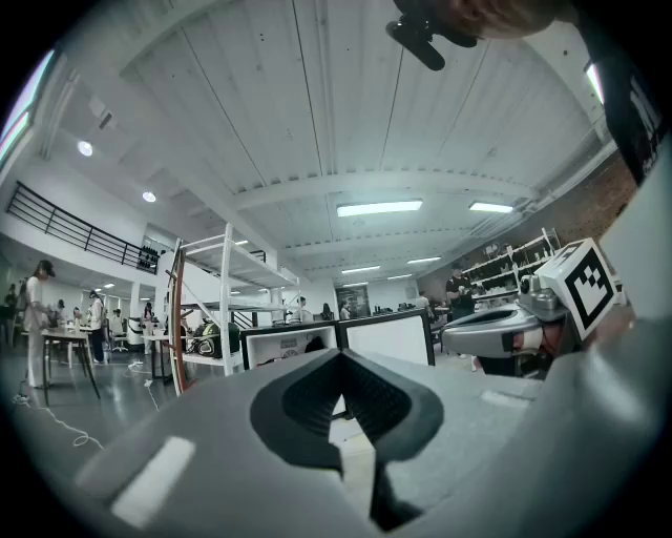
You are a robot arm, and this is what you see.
Q: distance camera the point at (x=286, y=342)
In feet, please.
A: 2.6
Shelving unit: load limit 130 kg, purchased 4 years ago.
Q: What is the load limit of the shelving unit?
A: The shelving unit's load limit is 130 kg.
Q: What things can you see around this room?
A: There are gripper jaws, a cube with a black-and-white marker, white shelves, tables, people, ceiling lights and a balcony railing.
Q: Is the spot at (x=306, y=181) or the spot at (x=254, y=344) the nearer one?
A: spot at (x=254, y=344)
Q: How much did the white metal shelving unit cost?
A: Can't tell from the photo.
Q: Range to the spot at (x=426, y=226), in feet?
A: 11.0
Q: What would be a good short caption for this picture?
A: Gripper's view of a busy workshop
